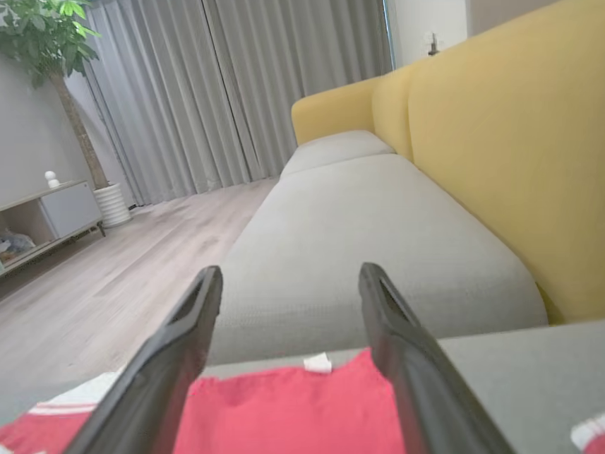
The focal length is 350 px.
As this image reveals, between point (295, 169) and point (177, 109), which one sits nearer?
point (295, 169)

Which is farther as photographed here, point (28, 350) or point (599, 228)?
point (28, 350)

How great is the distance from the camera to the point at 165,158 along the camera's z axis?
371.5 centimetres

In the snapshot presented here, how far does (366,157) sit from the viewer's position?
1.448 metres

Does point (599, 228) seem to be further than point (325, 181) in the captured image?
No

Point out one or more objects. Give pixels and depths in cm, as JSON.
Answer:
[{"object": "jersey", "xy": [285, 424], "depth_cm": 26.5}]

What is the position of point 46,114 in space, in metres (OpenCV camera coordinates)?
(-2.212, -0.973, 2.905)

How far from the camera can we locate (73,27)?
9.062 ft

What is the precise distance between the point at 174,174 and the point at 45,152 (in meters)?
1.212

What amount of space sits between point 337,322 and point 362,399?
225 millimetres

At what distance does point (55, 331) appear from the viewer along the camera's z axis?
137.2 cm

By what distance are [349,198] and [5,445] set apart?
2.560 feet

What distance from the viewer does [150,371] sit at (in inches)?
2.69

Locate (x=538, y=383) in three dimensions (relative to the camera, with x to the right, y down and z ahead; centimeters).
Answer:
(18.3, 12.1, 26.7)

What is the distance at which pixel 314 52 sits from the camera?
10.868 ft

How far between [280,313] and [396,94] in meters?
1.323

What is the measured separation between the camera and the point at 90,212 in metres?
2.685

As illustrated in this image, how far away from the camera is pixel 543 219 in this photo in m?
0.523
